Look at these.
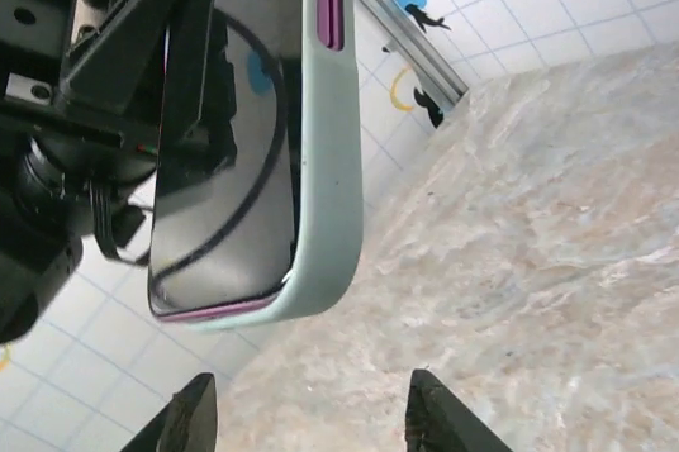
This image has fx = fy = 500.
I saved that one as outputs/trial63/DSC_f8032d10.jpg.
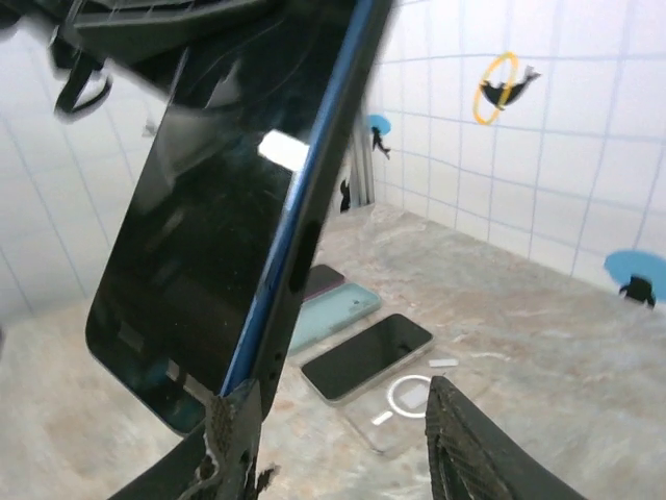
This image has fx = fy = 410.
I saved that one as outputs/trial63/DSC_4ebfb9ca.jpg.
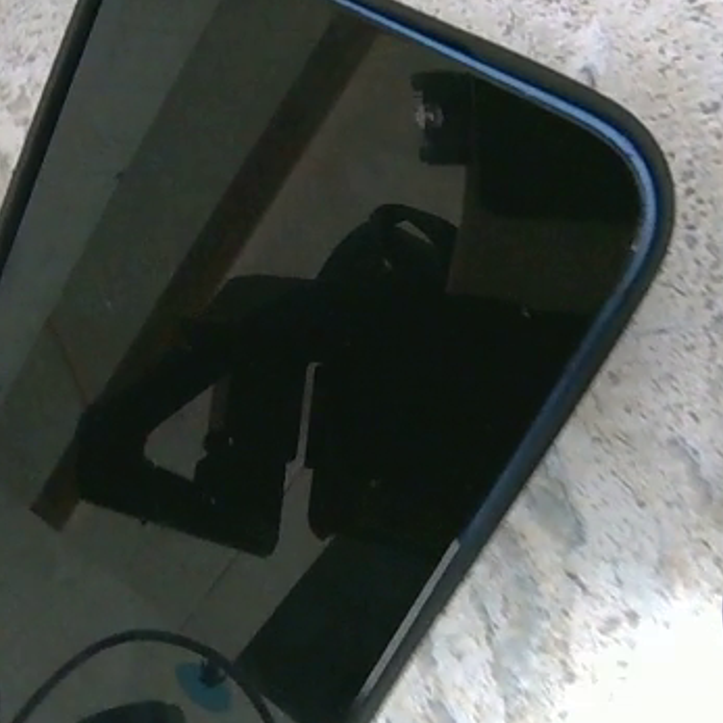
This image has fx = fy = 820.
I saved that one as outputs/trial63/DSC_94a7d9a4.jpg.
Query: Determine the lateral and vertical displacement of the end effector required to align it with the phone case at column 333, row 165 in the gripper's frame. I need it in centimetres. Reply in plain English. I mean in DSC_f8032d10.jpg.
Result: Before approaching the phone case at column 333, row 165, the arm must first move 0.3cm right and 4.7cm up.
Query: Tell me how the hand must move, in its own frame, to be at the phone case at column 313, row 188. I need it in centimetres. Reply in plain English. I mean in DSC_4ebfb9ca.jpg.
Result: The TCP reaches the phone case at column 313, row 188 after a tool-frame translation of 0.8cm left, 4.4cm up and 2.2cm forward.
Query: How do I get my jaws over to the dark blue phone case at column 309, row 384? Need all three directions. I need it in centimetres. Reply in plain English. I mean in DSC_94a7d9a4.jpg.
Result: Relative to the gripper's fingertips, the dark blue phone case at column 309, row 384 is positioned 0.3cm left, 1.7cm up and 1.5cm forward.
